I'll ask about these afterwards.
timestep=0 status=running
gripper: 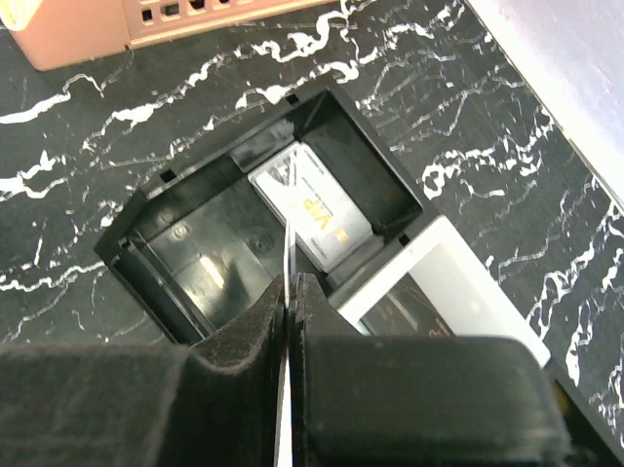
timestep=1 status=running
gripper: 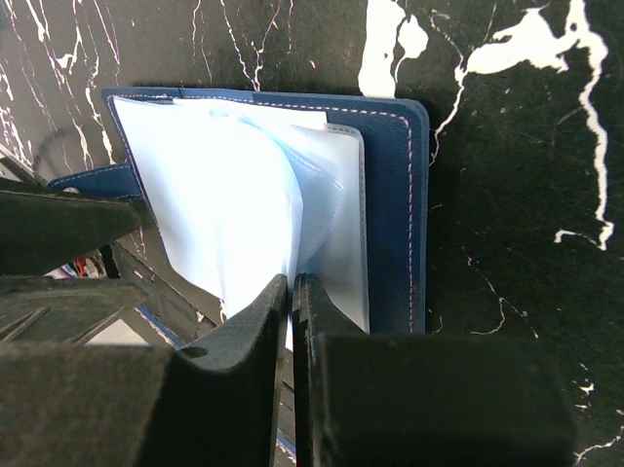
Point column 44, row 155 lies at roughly 30.3 centimetres from the camera.
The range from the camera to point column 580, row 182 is 8.1 centimetres.
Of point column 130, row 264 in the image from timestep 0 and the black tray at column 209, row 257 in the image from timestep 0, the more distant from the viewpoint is the black tray at column 209, row 257 in the image from timestep 0.
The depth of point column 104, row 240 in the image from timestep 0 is 22.3 centimetres.
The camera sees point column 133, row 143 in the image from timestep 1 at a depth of 17.6 centimetres.
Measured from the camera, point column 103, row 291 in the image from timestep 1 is 15.4 centimetres away.
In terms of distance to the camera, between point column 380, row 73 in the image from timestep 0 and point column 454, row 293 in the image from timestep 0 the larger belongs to point column 380, row 73 in the image from timestep 0.
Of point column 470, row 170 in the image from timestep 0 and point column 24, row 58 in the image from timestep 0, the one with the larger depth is point column 470, row 170 in the image from timestep 0.
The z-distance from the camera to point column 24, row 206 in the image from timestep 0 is 25.2 centimetres.
